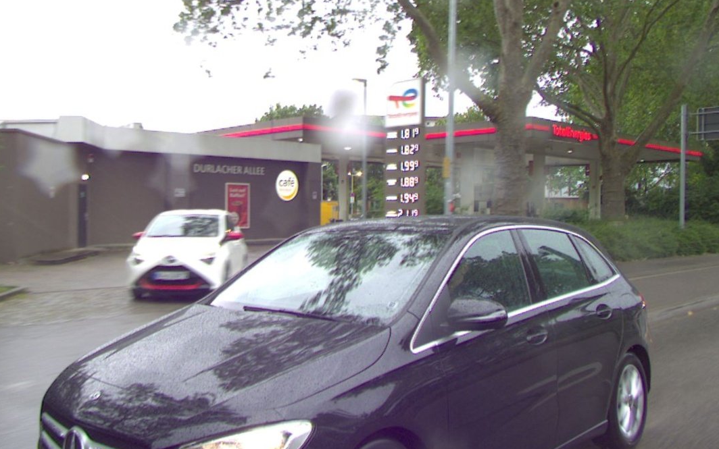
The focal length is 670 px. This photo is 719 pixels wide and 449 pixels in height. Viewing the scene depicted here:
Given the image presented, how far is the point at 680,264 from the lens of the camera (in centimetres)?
2094

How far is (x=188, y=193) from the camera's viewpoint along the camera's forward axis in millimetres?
25000

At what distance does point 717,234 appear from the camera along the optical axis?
96.9ft

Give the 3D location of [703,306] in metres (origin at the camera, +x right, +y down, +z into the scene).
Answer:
(5.81, 1.35, 12.93)

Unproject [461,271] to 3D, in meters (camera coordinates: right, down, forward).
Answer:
(0.60, 0.27, 4.27)

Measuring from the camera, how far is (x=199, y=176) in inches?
1023

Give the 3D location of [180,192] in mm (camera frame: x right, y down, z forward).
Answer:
(-6820, -1154, 24773)

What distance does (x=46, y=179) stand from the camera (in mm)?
17786

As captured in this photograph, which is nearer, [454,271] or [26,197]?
[454,271]

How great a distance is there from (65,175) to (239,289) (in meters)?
17.4

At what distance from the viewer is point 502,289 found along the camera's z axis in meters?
4.30

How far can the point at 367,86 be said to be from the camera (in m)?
18.6

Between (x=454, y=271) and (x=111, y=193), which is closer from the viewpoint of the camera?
(x=454, y=271)

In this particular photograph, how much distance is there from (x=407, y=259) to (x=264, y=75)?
51.5 feet

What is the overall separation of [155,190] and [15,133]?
28.9 ft

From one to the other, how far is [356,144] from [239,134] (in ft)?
23.8

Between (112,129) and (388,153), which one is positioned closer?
(388,153)

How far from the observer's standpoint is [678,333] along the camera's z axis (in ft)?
32.7

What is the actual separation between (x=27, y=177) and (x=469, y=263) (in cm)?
1560

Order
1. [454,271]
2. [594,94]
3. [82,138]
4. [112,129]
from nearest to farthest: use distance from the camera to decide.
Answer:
[454,271] < [82,138] < [112,129] < [594,94]

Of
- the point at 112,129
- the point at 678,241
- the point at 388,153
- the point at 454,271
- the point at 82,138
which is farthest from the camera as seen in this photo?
the point at 678,241

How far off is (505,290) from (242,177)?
79.7ft

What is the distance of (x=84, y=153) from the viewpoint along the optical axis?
21.4 metres
